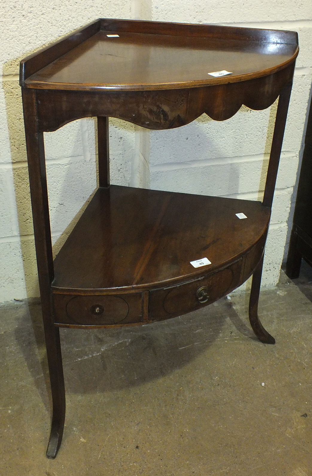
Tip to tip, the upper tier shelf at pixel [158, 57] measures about 0.6 metres.
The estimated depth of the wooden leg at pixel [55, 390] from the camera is 1.6 metres.
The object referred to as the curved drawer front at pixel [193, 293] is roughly 0.2 metres long.
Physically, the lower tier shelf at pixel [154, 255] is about 0.5 metres in length.
